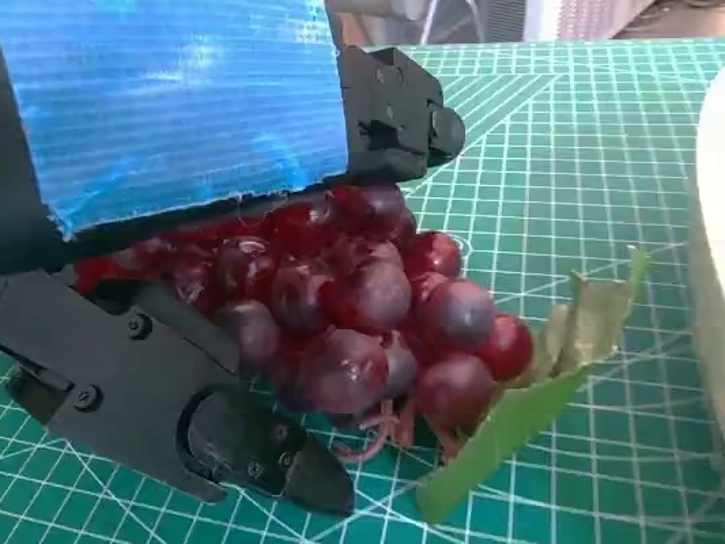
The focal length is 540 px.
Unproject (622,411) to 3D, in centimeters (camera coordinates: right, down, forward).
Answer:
(6.7, 3.6, 13.6)

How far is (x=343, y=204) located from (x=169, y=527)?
8.8cm

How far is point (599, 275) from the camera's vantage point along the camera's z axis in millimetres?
173

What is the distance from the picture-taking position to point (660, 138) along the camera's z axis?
0.230m

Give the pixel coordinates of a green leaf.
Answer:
(533, 392)

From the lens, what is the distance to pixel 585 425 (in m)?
0.134

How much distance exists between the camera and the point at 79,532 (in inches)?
4.95

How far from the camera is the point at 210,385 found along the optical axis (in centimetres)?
8.9

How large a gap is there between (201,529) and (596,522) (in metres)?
0.090

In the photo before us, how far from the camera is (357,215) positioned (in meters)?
0.133

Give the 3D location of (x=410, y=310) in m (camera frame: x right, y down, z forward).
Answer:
(0.011, 0.009, 0.124)

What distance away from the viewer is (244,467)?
0.091 meters

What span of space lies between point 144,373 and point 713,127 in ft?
0.449

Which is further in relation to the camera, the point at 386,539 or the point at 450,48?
the point at 450,48

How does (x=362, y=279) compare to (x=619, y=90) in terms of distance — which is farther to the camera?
(x=619, y=90)

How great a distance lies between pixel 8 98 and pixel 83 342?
0.119 feet

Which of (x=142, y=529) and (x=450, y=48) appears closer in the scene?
(x=142, y=529)

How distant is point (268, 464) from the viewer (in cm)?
9.5
